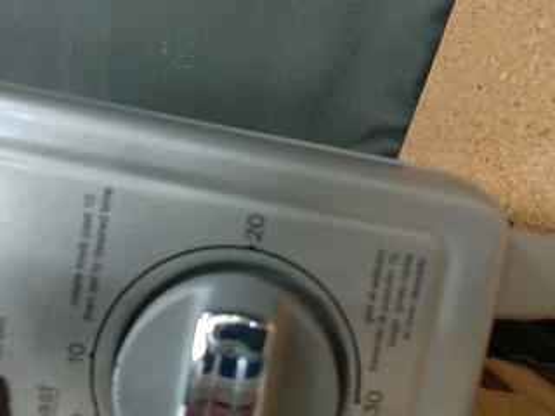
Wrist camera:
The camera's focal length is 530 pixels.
[request] From where this photo was taken, how far away is the surface at [198, 311], in cm?
[reply] Approximately 8.0 cm.
[request] Please tell me the depth of the surface at [120, 212] as seen from the camera. I need it in cm.
[reply] The depth is 8.3 cm.
[request] Using depth, how far is the surface at [162, 63] from the surface at [198, 311], in cm?
[reply] Looks like 29.5 cm.
[request] Could you estimate how much farther the surface at [162, 63] is from the camera than the surface at [307, 345], in cm?
[reply] The surface at [162, 63] is farther by 26.4 cm.
[request] Does the surface at [446, 394] lie farther from the camera than the surface at [236, 59]? Write 1 for yes and 0 for no.
[reply] 0
[request] Is the separation between the surface at [19, 304] and the camera under 13 cm? Write 1 for yes and 0 for no.
[reply] 1
